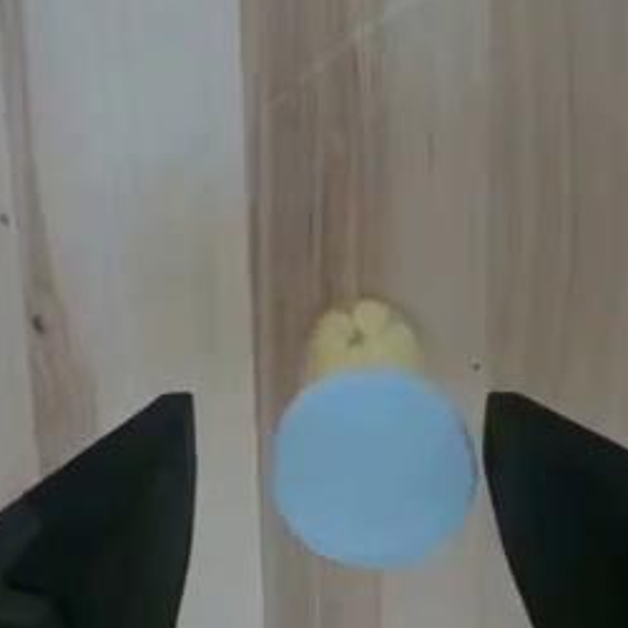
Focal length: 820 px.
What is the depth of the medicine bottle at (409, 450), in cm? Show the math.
Real span: about 2.6 cm
Opposite edges: (290, 406), (476, 475)
Span in pixels = sqrt((476 - 290)^2 + (475 - 406)^2) = 198 px
Depth = focal length * real span / span in pixels = 820 * 2.6 / 198 = 10.8 cm
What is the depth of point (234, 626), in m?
0.18
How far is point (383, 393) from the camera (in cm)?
10.6
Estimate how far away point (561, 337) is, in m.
0.16
